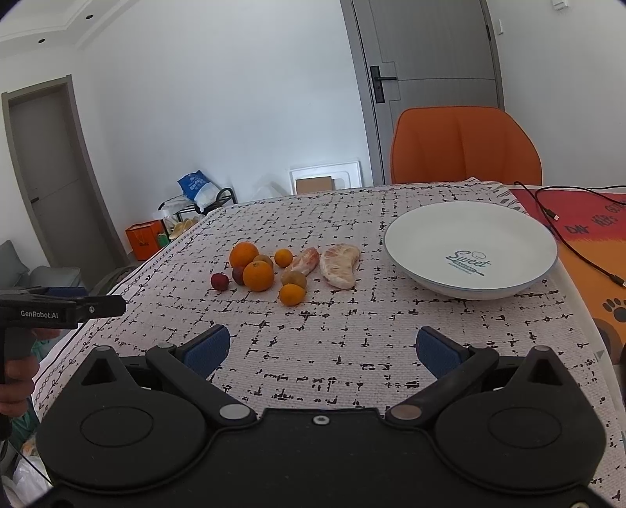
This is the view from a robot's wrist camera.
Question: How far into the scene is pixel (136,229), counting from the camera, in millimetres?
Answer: Roughly 2249 mm.

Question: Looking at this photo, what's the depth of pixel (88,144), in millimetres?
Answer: I'd say 1906 mm.

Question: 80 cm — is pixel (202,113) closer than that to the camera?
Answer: No

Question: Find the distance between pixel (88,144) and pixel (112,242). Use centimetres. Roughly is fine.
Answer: Straight line: 100 cm.

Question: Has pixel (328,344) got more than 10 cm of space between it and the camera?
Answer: Yes

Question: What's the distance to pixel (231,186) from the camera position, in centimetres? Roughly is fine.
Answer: 204 cm or so.

